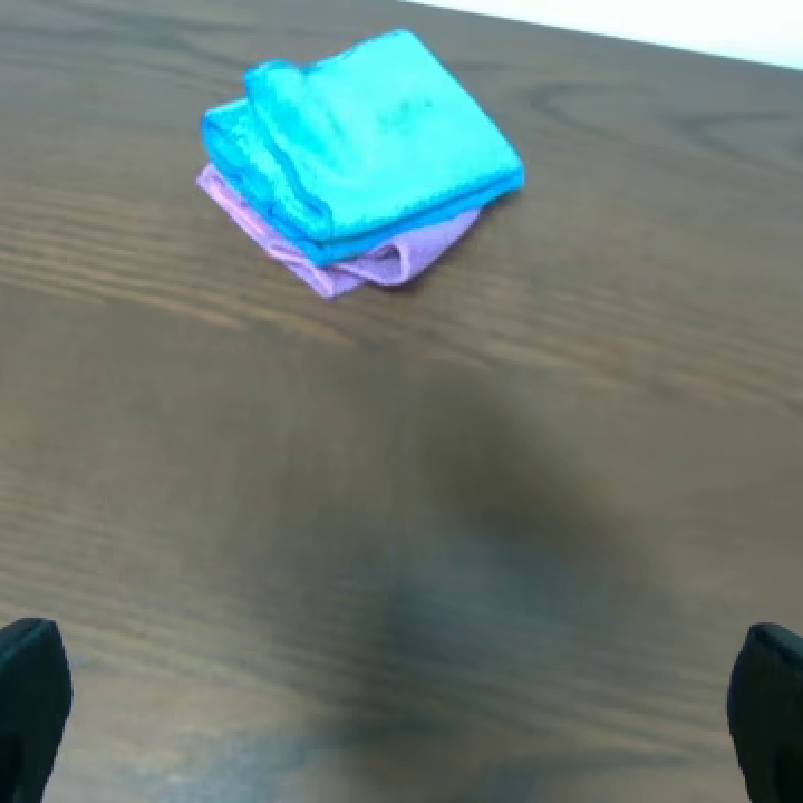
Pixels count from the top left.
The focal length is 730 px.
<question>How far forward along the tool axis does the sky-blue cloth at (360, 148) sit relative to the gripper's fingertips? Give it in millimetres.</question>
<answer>338 millimetres</answer>
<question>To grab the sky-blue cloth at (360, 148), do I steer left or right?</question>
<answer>Left</answer>
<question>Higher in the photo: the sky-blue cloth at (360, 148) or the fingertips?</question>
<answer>The sky-blue cloth at (360, 148)</answer>
